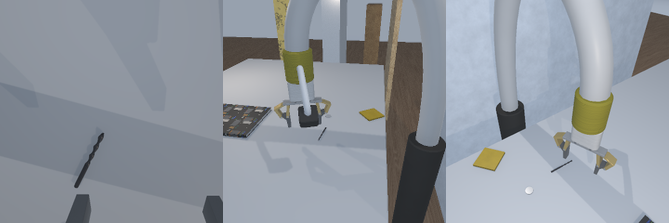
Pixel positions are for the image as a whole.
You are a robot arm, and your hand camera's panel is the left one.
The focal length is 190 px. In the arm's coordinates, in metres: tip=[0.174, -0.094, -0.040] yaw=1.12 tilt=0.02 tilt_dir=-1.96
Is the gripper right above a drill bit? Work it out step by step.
Drill bit: pixel (88, 162)
Going straight down, the gripper lands at: (144, 157)
Gap right in the picture ≈ -0.045 m
Gap up in the picture ≈ -0.004 m
Picture right, in the arm's axes = (cos(yaw), sin(yaw)) = (cos(1.12), sin(1.12)) = (0.436, 0.900)
Picture up, in the arm's axes = (-sin(yaw), cos(yaw)) = (-0.900, 0.436)
Move = gap right × picture right + gap up × picture up = -0.045 × (0.436, 0.900) + (-0.004) × (-0.900, 0.436) = (-0.016, -0.042) m
Goal = tip + move = (0.174, -0.094) + (-0.016, -0.042) = (0.158, -0.136) m
Distance to move = √((-0.016)² + (-0.042)²) = 0.045 m
Lined up (within 0.02 m)? 0.045 ≥ 0.02, so no
